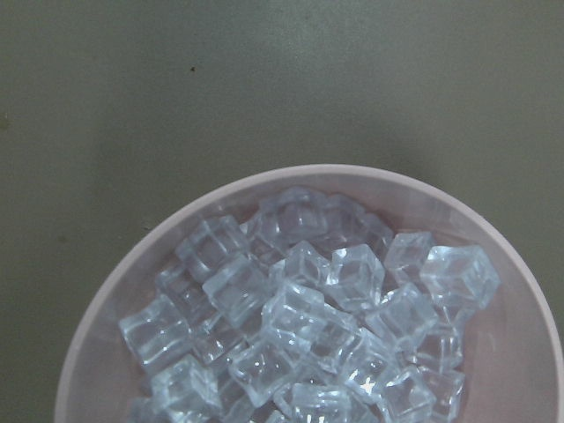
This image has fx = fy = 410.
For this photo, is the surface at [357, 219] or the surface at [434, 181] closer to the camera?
the surface at [357, 219]
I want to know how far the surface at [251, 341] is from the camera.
19.0 cm
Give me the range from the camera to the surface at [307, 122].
24.9 cm
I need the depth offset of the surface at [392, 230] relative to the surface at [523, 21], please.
-5.7 cm
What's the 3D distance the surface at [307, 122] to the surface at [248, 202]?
8.7 cm
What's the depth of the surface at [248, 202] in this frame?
18.4 cm
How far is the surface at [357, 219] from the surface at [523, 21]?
18.6 cm
